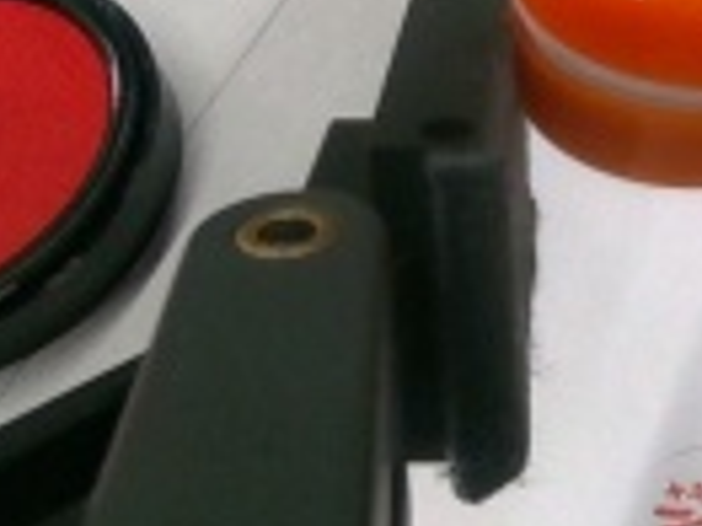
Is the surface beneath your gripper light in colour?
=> Yes, it's white.
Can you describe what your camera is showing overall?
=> Dark gripper parts fill the middle of the view, over a white, paper-like surface. A round black case with a red pad is partly visible at the left, and a rounded orange object is cut off at the top right. A small patch of red marks shows near the bottom right corner.
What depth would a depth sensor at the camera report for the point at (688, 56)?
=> 8.3 cm
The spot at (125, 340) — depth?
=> 17.6 cm
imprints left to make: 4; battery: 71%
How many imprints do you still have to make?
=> I have 4 imprints left to make.
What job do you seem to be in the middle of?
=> Probably stamping paper with red ink.
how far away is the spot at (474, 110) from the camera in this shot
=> 7.8 cm
